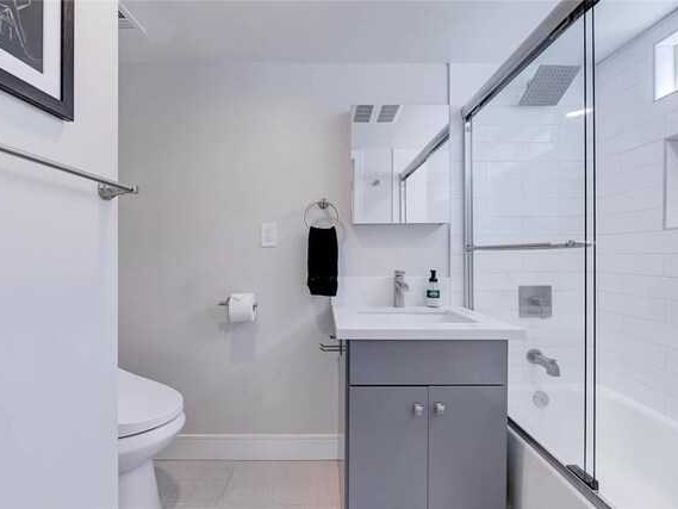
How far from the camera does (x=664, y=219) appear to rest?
144 cm

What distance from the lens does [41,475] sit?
0.62m

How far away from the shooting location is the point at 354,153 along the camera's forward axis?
1812 millimetres

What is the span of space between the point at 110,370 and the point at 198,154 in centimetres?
130

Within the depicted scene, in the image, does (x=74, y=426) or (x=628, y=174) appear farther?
(x=628, y=174)

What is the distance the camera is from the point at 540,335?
1.43 metres

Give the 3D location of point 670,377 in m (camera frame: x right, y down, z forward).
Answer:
(1.32, 0.49, 1.44)

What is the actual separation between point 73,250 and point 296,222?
1201 millimetres

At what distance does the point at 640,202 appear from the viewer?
1.54 m

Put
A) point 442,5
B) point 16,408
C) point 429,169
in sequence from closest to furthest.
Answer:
point 16,408
point 442,5
point 429,169

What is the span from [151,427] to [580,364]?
149 centimetres

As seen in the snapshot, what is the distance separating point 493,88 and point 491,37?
269mm

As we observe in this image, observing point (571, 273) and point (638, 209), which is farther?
point (638, 209)

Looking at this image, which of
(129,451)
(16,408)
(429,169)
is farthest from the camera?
(429,169)

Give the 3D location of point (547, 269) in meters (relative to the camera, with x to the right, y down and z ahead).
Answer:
(0.82, 0.06, 1.41)

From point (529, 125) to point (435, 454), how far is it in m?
1.36

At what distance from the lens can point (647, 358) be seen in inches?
60.0

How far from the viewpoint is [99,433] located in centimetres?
77

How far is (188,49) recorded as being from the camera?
1.70 meters

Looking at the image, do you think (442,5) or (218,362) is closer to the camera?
(442,5)

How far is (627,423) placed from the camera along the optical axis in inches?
59.3

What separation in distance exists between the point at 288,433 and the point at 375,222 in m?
1.20

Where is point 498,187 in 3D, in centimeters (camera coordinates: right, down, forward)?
(76, -32, 170)
